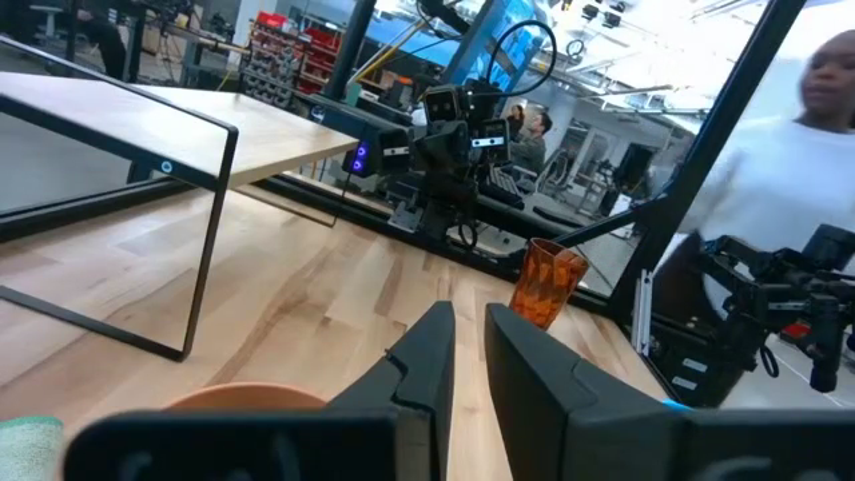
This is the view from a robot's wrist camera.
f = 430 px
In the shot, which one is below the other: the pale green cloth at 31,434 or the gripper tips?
The pale green cloth at 31,434
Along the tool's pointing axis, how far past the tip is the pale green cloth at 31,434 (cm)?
About 8.2 centimetres
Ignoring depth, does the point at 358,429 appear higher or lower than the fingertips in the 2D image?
Lower
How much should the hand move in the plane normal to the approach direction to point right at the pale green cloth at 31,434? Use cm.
Left by 22.2 centimetres and down by 11.6 centimetres
